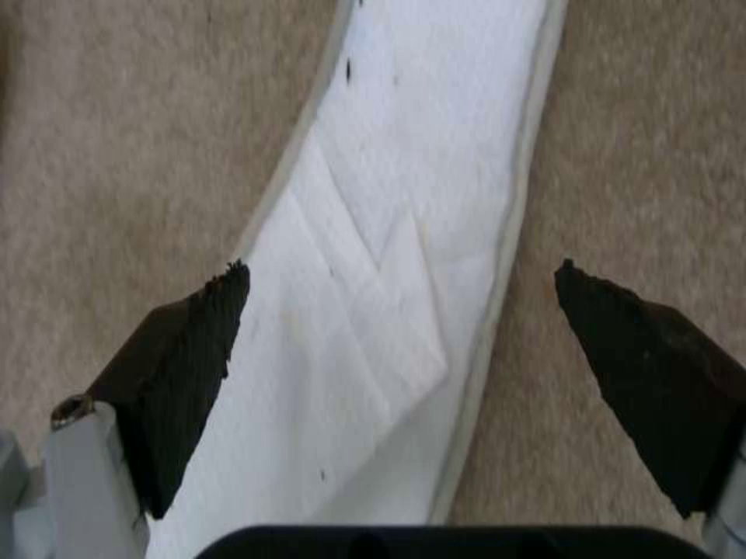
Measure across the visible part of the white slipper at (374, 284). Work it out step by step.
True span ≈ 11.0 cm
Opposite edges: (242, 242), (494, 322)
Span in pixels = √((494 - 242)² + (322 - 242)²) = 264 px
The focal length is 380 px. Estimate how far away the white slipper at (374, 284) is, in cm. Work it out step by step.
Distance = focal length · true span / span in pixels = 380 · 11.0 / 264 = 15.8 cm
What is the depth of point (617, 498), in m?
0.136
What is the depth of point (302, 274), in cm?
16.0
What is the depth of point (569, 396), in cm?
14.2
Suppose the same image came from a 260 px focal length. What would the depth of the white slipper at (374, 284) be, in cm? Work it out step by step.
Distance = focal length · true span / span in pixels = 260 · 11.0 / 264 = 10.8 cm
